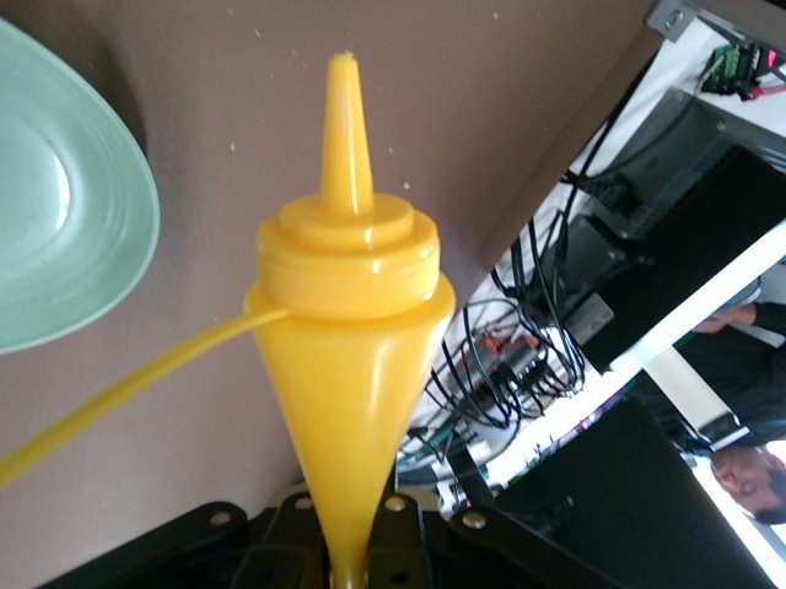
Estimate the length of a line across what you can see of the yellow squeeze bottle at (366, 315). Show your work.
Physical size ≈ 4.6 cm
Endpoints: (259, 349), (452, 289)
Size in pixels = sqrt((452 - 259)^2 + (349 - 289)^2) = 202 px
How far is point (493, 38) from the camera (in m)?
0.284
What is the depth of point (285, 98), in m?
0.258
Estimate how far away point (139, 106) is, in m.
0.228
